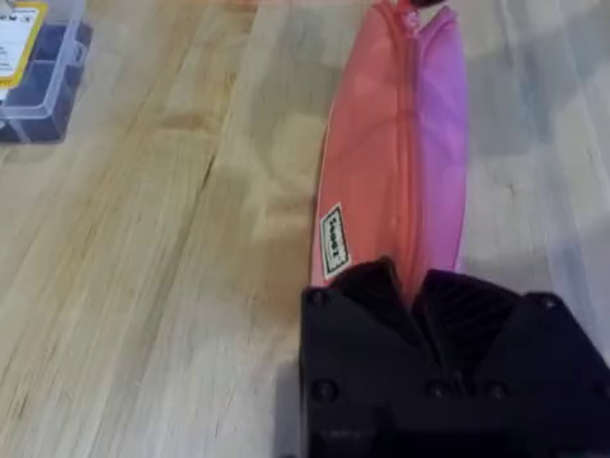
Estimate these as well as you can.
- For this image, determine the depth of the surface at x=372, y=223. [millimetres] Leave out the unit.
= 211
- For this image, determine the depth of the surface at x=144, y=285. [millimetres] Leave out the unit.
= 272
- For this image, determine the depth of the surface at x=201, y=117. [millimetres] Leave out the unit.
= 345
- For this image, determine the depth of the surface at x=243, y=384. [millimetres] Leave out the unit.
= 246
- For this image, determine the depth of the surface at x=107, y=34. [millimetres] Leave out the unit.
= 388
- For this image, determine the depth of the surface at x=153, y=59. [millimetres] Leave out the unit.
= 376
